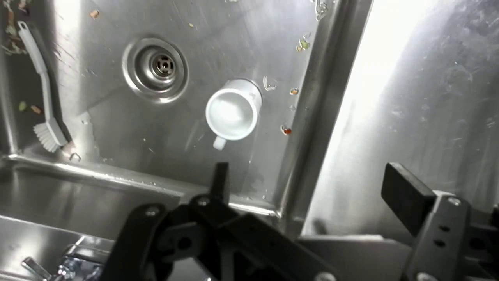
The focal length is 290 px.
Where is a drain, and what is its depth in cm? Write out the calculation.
Position in the image: (154, 66)
Edge pixels: (123, 56), (186, 83)
Span in pixels = √((186 − 123)² + (83 − 56)²) = 69 px
Physical span ≈ 12.8 cm
Depth = focal length × physical span / span in pixels = 290 × 12.8 / 69 = 53.8 cm
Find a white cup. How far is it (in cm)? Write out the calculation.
Position in the image: (234, 104)
Edge pixels: (220, 88), (245, 136)
Span in pixels = √((245 − 220)² + (136 − 88)²) = 54 px
Physical span ≈ 8.7 cm
Depth = focal length × physical span / span in pixels = 290 × 8.7 / 54 = 46.7 cm
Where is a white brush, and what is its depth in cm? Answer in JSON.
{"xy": [47, 129], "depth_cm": 60.4}
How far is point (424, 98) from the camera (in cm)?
35.7
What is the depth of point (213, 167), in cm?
61.3
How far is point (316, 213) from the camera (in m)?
0.427
